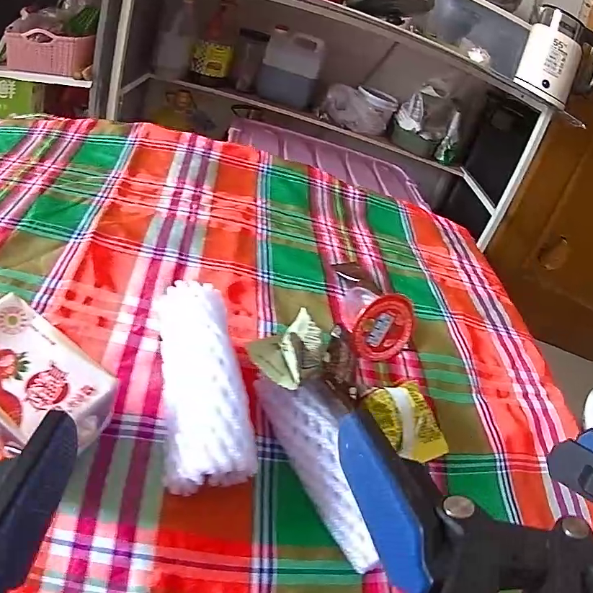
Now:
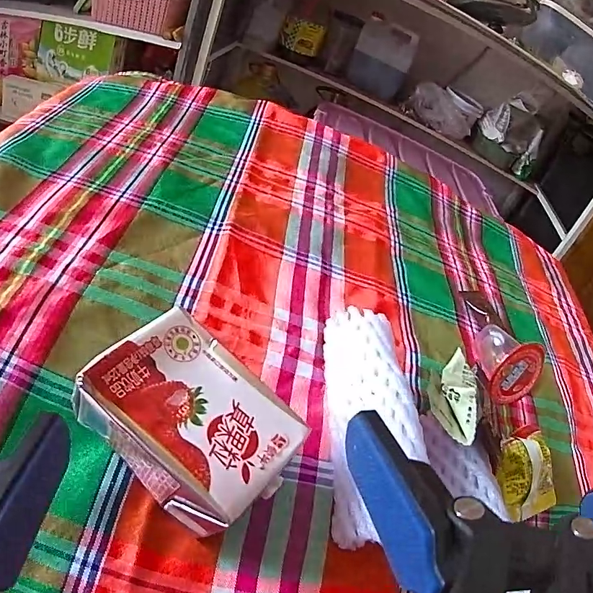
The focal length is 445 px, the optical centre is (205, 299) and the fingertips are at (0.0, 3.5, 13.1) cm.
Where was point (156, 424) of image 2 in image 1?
out of view
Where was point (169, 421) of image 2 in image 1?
out of view
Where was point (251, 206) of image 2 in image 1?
[116, 215]
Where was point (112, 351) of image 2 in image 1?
out of view
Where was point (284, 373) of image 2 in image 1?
[128, 348]
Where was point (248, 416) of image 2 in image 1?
[63, 371]
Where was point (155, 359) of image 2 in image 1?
out of view
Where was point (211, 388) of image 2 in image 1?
[33, 352]
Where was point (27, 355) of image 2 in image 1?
out of view
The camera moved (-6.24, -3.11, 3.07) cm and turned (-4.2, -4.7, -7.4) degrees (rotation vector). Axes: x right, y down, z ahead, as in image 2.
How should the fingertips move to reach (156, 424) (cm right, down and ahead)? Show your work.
In image 1: out of view, so can't triangulate
Estimated depth: about 14.1 cm
Right of the camera = (x - centre x) * depth / focal length = (156 - 205) * 14.1 / 445 = -1.6 cm
Down from the camera = (y - centre y) * depth / focal length = (424 - 299) * 14.1 / 445 = 4.0 cm
Offset = (right, down, depth) - fingertips = (-1.6, 4.0, 14.1) - (0.0, 3.5, 13.1) = (-1.6, 0.5, 1.0) cm
If I closed now, would that point be between the fingertips? maybe
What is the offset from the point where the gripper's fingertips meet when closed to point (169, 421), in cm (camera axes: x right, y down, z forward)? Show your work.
In image 1: out of view, so can't triangulate
Estimated depth: about 14.3 cm
Right of the camera = (x - centre x) * depth / focal length = (169 - 205) * 14.3 / 445 = -1.2 cm
Down from the camera = (y - centre y) * depth / focal length = (421 - 299) * 14.3 / 445 = 3.9 cm
Offset = (right, down, depth) - fingertips = (-1.2, 3.9, 14.3) - (0.0, 3.5, 13.1) = (-1.2, 0.4, 1.2) cm
If I closed now, would that point be between the fingertips? maybe
